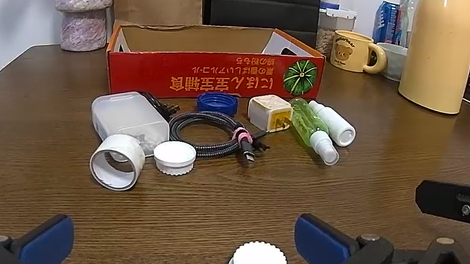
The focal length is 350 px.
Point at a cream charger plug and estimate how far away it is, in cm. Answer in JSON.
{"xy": [271, 112], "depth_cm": 40.8}
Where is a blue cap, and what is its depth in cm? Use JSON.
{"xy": [217, 103], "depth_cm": 45.9}
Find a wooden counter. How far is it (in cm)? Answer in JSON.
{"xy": [1, 194], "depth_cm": 29.2}
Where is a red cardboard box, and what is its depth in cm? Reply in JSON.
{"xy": [215, 75], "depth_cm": 49.6}
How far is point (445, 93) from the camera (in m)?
0.51
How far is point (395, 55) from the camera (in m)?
0.65
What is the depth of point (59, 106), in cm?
47.3
